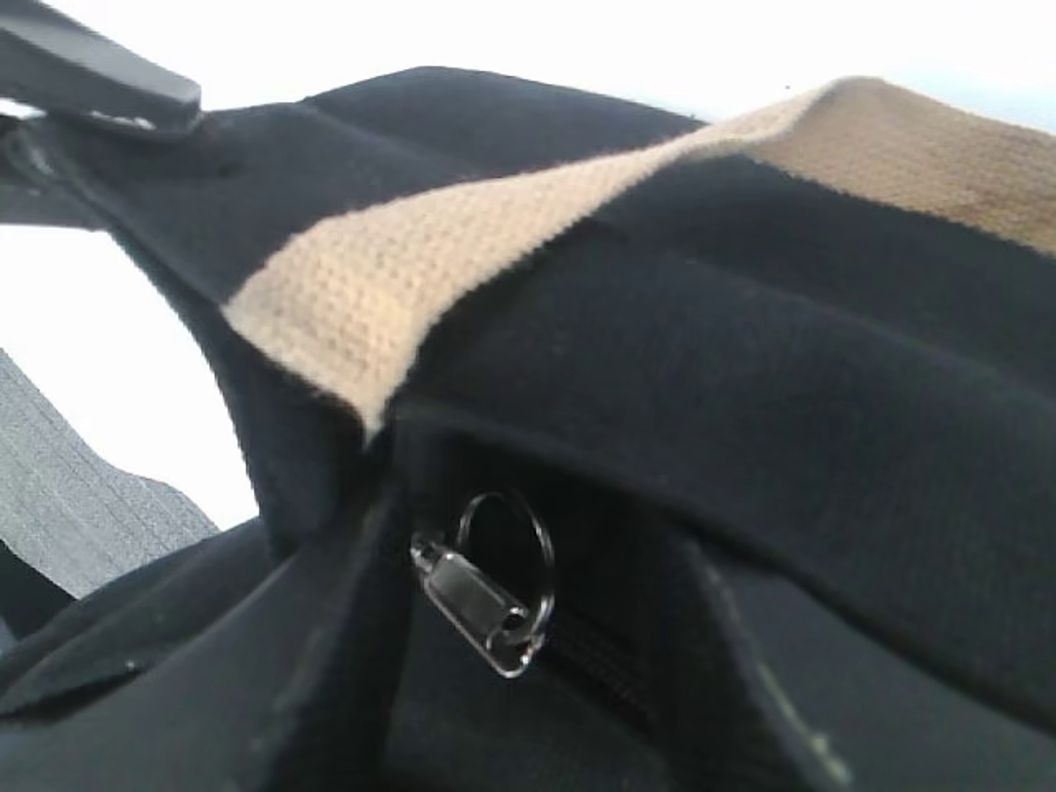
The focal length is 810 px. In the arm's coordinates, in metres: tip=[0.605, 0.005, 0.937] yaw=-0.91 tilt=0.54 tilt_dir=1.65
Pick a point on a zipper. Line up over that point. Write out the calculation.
Zipper: at (497, 603)
Where the gripper would land: (523, 535)
Offset right in the image ≈ 0.001 m
Offset up in the image ≈ -0.005 m
Image right, in the arm's axes = (cos(yaw), sin(yaw)) = (cos(-0.91), sin(-0.91)) = (0.614, -0.790)
Image up, in the arm's axes = (-sin(yaw), cos(yaw)) = (0.790, 0.614)
Move = offset right × image right + offset up × image up = 0.001 × (0.614, -0.790) + (-0.005) × (0.790, 0.614) = (-0.003, -0.004) m
Goal = tip + move = (0.605, 0.005) + (-0.003, -0.004) = (0.602, 0.001) m
Length of the move = √((-0.003)² + (-0.004)²) = 0.005 m
Already lined up (within 0.02 m)? 0.005 < 0.02, so yes
